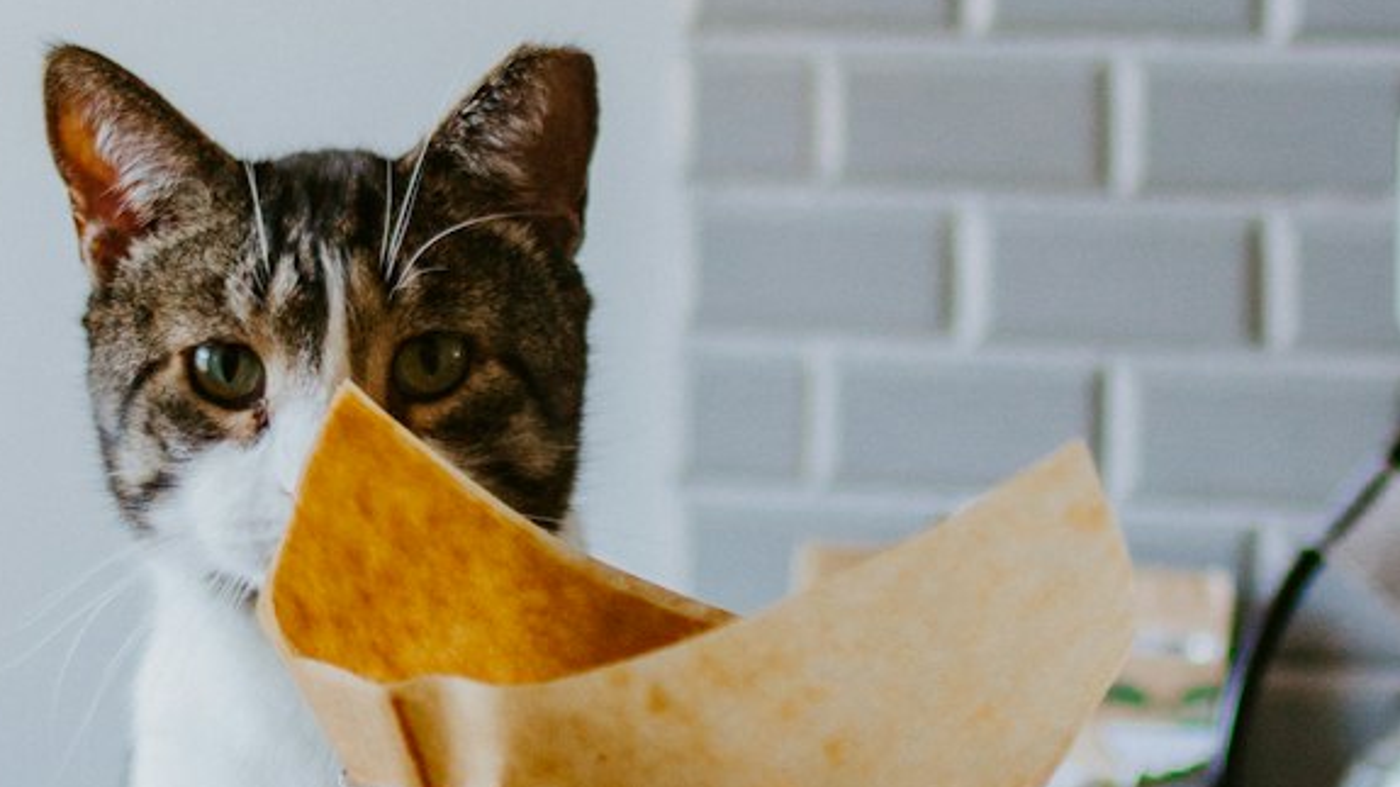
The estimated depth of the folded paper coffee filter from the camera is 87 centimetres.
The estimated depth of the surface at column 702, row 296 from the camera is 170 centimetres.
The estimated depth of the surface at column 1357, row 274 from the camera is 165 centimetres.
